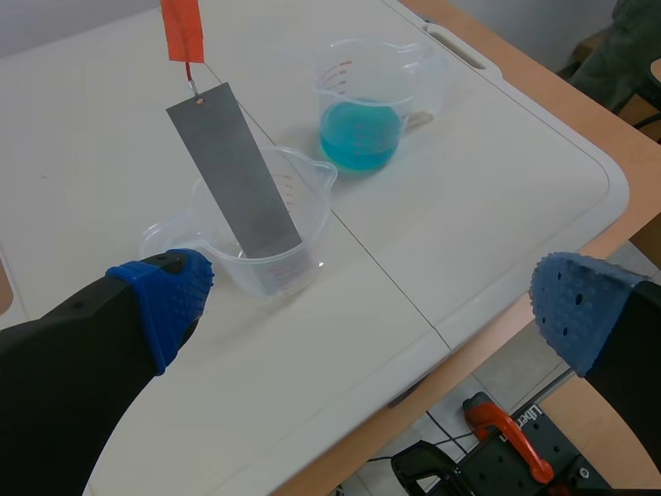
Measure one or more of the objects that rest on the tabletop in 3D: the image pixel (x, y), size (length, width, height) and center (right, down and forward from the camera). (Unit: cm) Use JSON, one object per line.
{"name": "clear plastic measuring cup", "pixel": [304, 184], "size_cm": [13.0, 8.2, 8.6], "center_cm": [-5.6, -0.2, 29.9]}

